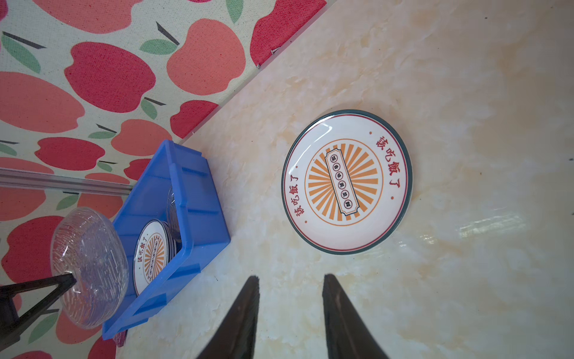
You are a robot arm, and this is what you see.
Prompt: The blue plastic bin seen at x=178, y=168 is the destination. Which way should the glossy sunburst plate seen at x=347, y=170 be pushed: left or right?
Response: left

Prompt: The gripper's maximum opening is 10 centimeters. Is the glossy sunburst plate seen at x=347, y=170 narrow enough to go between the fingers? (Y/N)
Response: N

